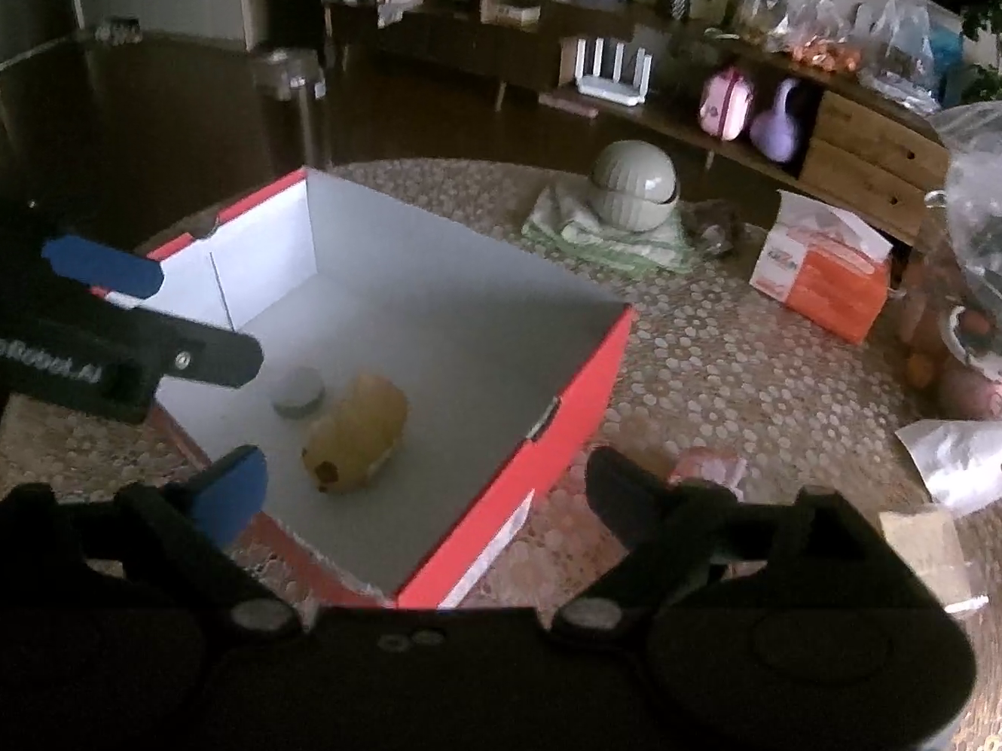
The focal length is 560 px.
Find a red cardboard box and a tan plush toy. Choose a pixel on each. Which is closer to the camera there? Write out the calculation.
Red cardboard box: at (502, 349), depth: about 38.9 cm
Tan plush toy: at (351, 441), depth: about 31.7 cm
Depths: 31.7 < 38.9
Answer: tan plush toy
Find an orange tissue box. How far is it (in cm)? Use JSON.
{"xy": [824, 261], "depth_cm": 40.3}
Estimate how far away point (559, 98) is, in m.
1.762
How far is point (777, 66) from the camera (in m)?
1.202
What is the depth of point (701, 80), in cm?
163.8
